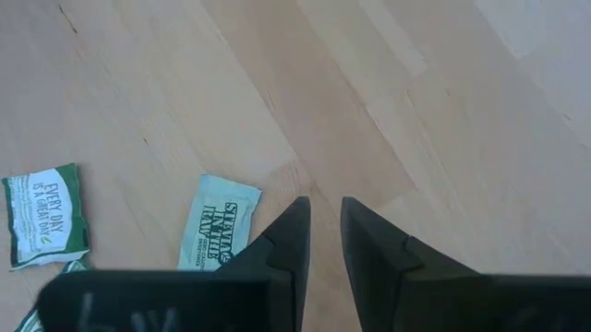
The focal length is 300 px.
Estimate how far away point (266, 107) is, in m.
0.171
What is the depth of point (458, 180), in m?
0.167
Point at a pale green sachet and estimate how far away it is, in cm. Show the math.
Pixel: (216, 234)
Edge pixels: (188, 220), (248, 236)
Apparent size = √((248 - 188)² + (236 - 220)²) = 62 px
Physical size ≈ 3.3 cm
Depth = focal length · physical size / apparent size = 300 · 3.3 / 62 = 16.0 cm
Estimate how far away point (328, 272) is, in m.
0.158
